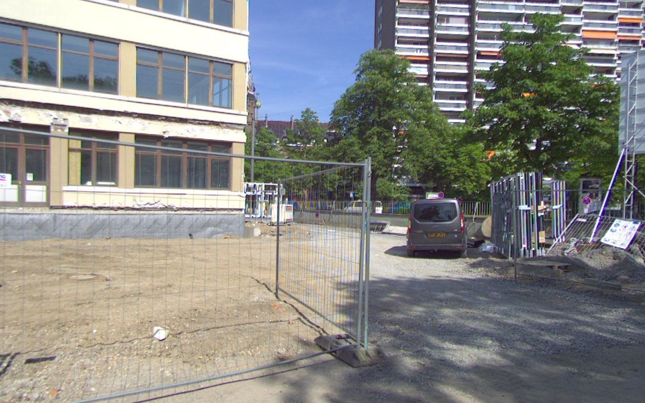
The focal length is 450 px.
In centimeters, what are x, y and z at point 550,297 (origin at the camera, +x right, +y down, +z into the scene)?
(411, 168, 851)

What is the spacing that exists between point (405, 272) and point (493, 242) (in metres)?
8.10

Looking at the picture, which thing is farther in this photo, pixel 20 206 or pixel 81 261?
pixel 20 206

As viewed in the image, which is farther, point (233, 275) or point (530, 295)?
point (233, 275)

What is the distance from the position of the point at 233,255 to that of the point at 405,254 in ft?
18.8

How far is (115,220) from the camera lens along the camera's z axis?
2066 cm

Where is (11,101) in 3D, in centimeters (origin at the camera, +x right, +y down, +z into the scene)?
(-1334, -412, 1839)

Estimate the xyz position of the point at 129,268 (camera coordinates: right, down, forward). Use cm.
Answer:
(-429, 143, 967)

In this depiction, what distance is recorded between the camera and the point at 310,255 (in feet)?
45.2

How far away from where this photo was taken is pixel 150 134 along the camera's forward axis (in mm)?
21698

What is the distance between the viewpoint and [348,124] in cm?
3360

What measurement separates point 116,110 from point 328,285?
16358 millimetres

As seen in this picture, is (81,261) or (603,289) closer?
(603,289)

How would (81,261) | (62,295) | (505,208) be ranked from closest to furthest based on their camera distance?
(62,295)
(81,261)
(505,208)

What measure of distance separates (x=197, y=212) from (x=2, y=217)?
8637 millimetres

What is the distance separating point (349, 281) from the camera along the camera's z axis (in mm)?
9630

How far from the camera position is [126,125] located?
20922mm

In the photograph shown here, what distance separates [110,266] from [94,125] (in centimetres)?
1279

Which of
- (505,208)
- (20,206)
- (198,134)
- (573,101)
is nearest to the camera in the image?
(505,208)

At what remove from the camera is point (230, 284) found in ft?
27.5

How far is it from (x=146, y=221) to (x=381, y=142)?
1873 centimetres

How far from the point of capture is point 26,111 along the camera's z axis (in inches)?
733

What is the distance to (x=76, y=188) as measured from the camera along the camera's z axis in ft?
64.7
